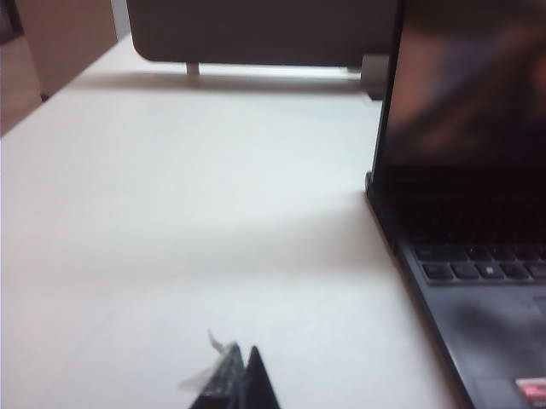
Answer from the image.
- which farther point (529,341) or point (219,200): point (219,200)
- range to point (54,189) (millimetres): 398
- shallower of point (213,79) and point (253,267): point (253,267)
